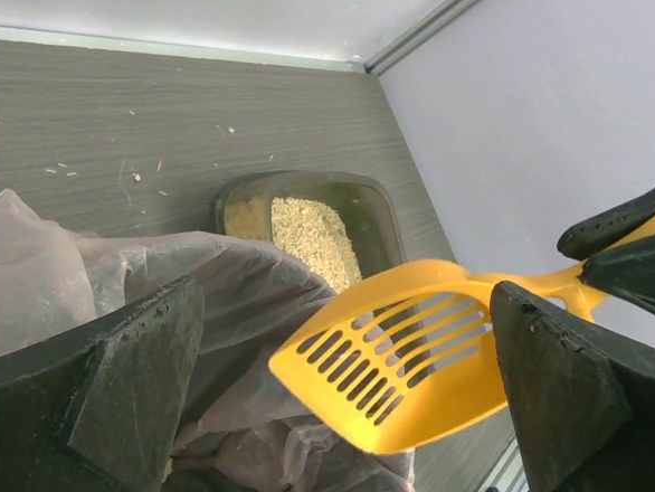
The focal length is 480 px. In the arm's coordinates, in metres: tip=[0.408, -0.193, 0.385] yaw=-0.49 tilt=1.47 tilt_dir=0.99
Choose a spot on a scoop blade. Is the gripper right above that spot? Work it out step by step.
Scoop blade: pixel (404, 352)
Where the gripper would land: (40, 431)
Gap right in the image ~ 0.091 m
Gap up in the image ~ 0.011 m
Image right, in the arm's axes = (cos(yaw), sin(yaw)) = (cos(-0.49), sin(-0.49)) = (0.882, -0.471)
Image up, in the arm's axes = (-sin(yaw), cos(yaw)) = (0.471, 0.882)
Move = gap right * image right + gap up * image up = 0.091 * (0.882, -0.471) + 0.011 * (0.471, 0.882) = (0.085, -0.033) m
Goal = tip + move = (0.408, -0.193) + (0.085, -0.033) = (0.493, -0.226) m
Length of the move = sqrt(0.085**2 + (-0.033)**2) = 0.091 m
Lined up (within 0.02 m)? 0.091 >= 0.02, so no
